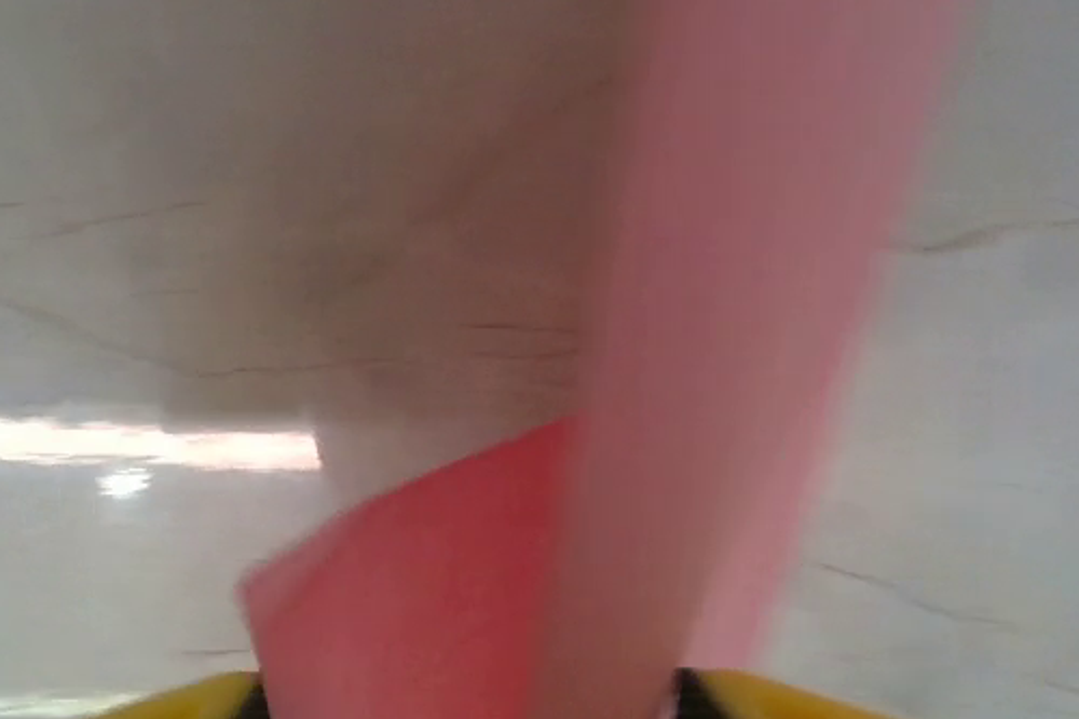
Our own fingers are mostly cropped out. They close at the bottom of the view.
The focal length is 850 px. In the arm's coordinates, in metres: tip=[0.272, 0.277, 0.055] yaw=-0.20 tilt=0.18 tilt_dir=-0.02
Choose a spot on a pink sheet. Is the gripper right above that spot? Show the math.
Pink sheet: at (467, 676)
Where the gripper would land: (427, 513)
Error right in the picture ≈ 0.005 m
Error up in the picture ≈ -0.025 m
Picture right, in the arm's axes = (cos(yaw), sin(yaw)) = (cos(-0.20), sin(-0.20)) = (0.980, -0.199)
Picture up, in the arm's axes = (-sin(yaw), cos(yaw)) = (0.199, 0.980)
Move = error right × picture right + error up × picture up = 0.005 × (0.980, -0.199) + (-0.025) × (0.199, 0.980) = (0.000, -0.025) m
Target = tip + move = (0.272, 0.277) + (0.000, -0.025) = (0.272, 0.252) m
Length of the move = √(0.000² + (-0.025)²) = 0.025 m
Lined up (within 0.02 m)? 0.025 ≥ 0.02, so no
